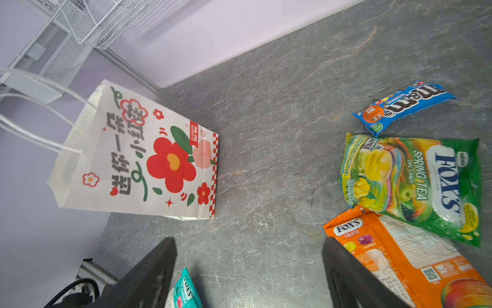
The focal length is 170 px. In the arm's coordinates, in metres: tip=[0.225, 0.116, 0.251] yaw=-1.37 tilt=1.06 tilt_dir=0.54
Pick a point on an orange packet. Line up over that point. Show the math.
Orange packet: at (399, 261)
Spot straight below the gripper: (323, 246)
Error right in the picture ≈ 0.090 m
Error up in the picture ≈ -0.016 m
Picture right, in the arm's axes = (cos(yaw), sin(yaw)) = (cos(-1.37), sin(-1.37)) = (0.199, -0.980)
Picture up, in the arm's axes = (-sin(yaw), cos(yaw)) = (0.980, 0.199)
Move = error right · picture right + error up · picture up = 0.090 · (0.199, -0.980) + (-0.016) · (0.980, 0.199) = (0.002, -0.091) m
Target = tip + move = (0.225, 0.116) + (0.002, -0.091) = (0.227, 0.025) m
Length of the move = √(0.002² + (-0.091)²) = 0.091 m
Lined up before the move (within 0.02 m)? 0.091 ≥ 0.02, so no
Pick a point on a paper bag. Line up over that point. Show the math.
Paper bag: at (138, 160)
Spot straight below the gripper: (323, 246)
Error right in the picture ≈ -0.230 m
Error up in the picture ≈ 0.118 m
Picture right, in the arm's axes = (cos(yaw), sin(yaw)) = (cos(-1.37), sin(-1.37)) = (0.199, -0.980)
Picture up, in the arm's axes = (-sin(yaw), cos(yaw)) = (0.980, 0.199)
Move = error right · picture right + error up · picture up = -0.230 · (0.199, -0.980) + 0.118 · (0.980, 0.199) = (0.070, 0.249) m
Target = tip + move = (0.225, 0.116) + (0.070, 0.249) = (0.295, 0.365) m
Length of the move = √(0.070² + 0.249²) = 0.259 m
Lined up before the move (within 0.02 m)? 0.259 ≥ 0.02, so no
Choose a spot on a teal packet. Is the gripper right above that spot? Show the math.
Teal packet: at (183, 290)
Spot straight below the gripper: (323, 246)
Error right in the picture ≈ -0.276 m
Error up in the picture ≈ -0.072 m
Picture right, in the arm's axes = (cos(yaw), sin(yaw)) = (cos(-1.37), sin(-1.37)) = (0.199, -0.980)
Picture up, in the arm's axes = (-sin(yaw), cos(yaw)) = (0.980, 0.199)
Move = error right · picture right + error up · picture up = -0.276 · (0.199, -0.980) + (-0.072) · (0.980, 0.199) = (-0.125, 0.256) m
Target = tip + move = (0.225, 0.116) + (-0.125, 0.256) = (0.100, 0.372) m
Length of the move = √((-0.125)² + 0.256²) = 0.285 m
Lined up (within 0.02 m)? 0.285 ≥ 0.02, so no
